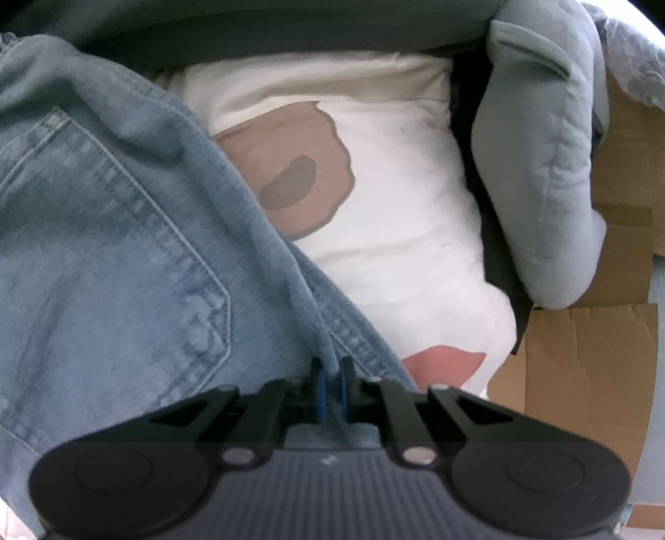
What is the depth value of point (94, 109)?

0.105m

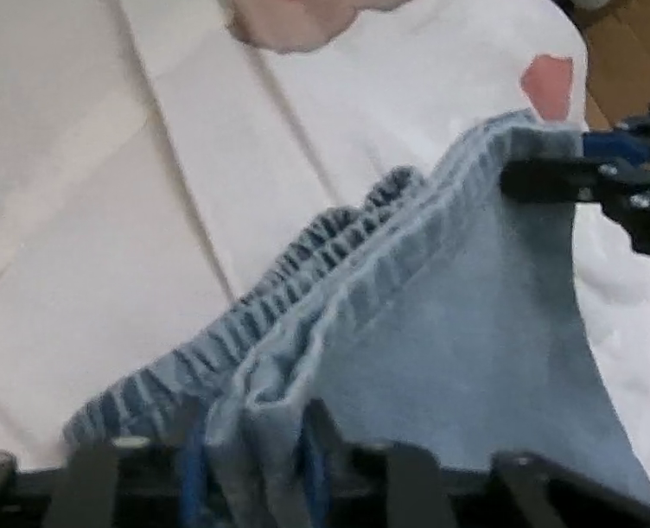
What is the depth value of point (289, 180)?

0.285m

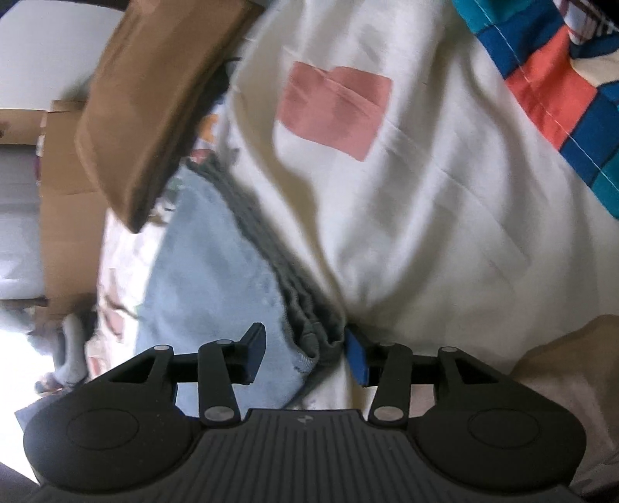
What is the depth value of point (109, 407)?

0.049m

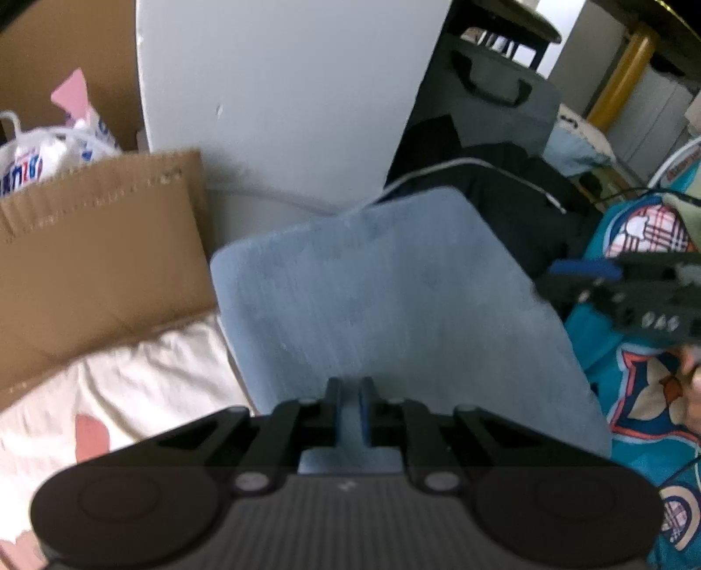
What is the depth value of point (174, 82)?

0.156m

